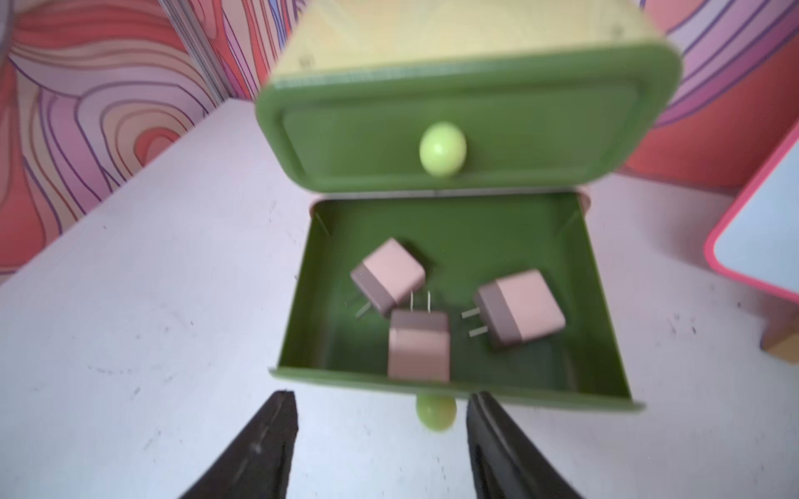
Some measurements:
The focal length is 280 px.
The gripper, to aim squarely at the pale green ball knob at pixel <442, 146>, must move in the image up.
The along-axis distance from the fingertips to the pale green ball knob at pixel <442, 146> works out to 8 centimeters.
With respect to the fingers, the pale green ball knob at pixel <442, 146> is located on the right.
